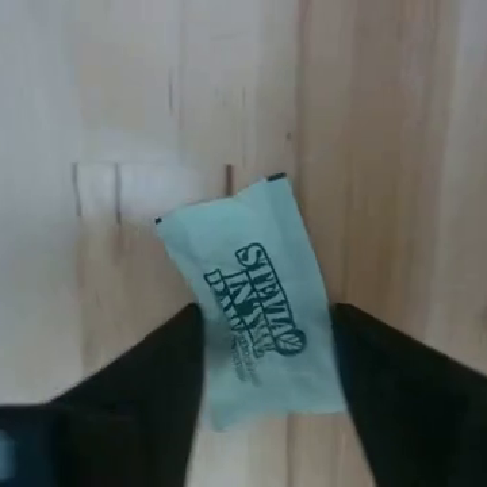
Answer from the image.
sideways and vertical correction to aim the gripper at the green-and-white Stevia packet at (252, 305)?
0.6 cm left, 1.1 cm up.
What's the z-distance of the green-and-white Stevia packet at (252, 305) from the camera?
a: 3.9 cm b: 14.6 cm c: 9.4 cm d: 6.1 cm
c
